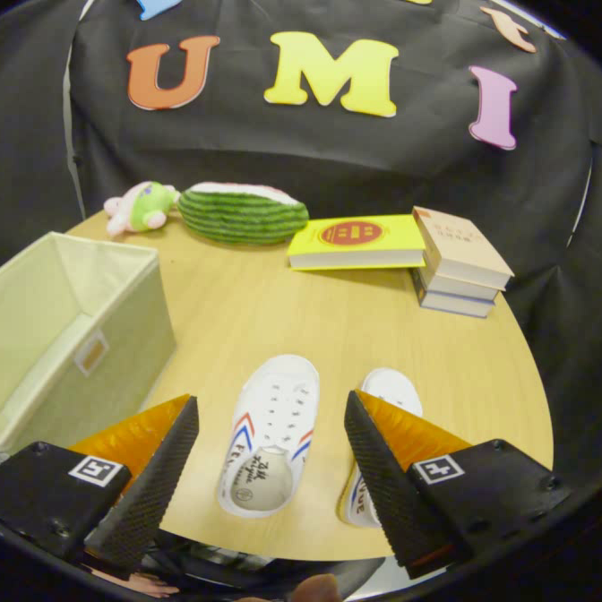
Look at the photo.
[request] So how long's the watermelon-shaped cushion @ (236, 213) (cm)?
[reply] 28.2 centimeters
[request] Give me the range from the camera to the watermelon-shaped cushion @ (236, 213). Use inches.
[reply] 22.1 inches
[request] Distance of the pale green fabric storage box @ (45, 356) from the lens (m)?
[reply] 0.325 meters
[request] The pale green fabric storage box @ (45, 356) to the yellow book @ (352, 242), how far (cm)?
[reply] 59.1 centimeters
